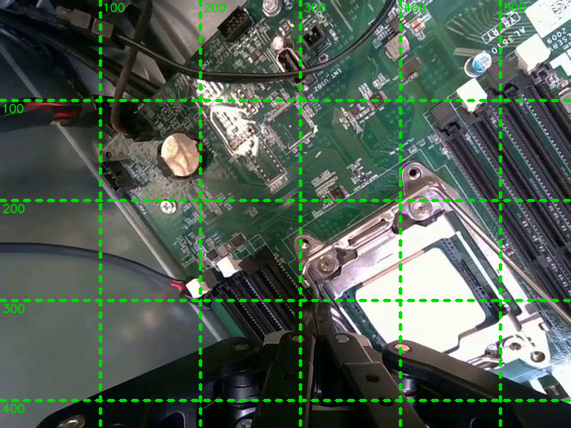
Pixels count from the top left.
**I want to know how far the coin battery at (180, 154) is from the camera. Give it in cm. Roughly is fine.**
The coin battery at (180, 154) sits about 16cm away.

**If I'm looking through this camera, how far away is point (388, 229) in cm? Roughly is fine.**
The depth is 14cm.

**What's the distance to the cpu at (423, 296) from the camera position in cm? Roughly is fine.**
It's roughly 15cm from the lens.

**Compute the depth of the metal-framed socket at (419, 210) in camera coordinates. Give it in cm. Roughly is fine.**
About 14cm from the camera.

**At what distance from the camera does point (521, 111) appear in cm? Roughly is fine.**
The camera is 12cm from point (521, 111).

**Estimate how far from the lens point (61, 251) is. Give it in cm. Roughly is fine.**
It's roughly 13cm from the lens.

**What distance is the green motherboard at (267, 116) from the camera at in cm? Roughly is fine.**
The camera is 15cm from the green motherboard at (267, 116).

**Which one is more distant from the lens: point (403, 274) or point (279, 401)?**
Point (403, 274).

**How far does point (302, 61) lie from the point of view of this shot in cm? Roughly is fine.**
14cm, roughly.

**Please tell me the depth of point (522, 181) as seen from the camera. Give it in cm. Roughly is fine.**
Point (522, 181) sits about 13cm away.

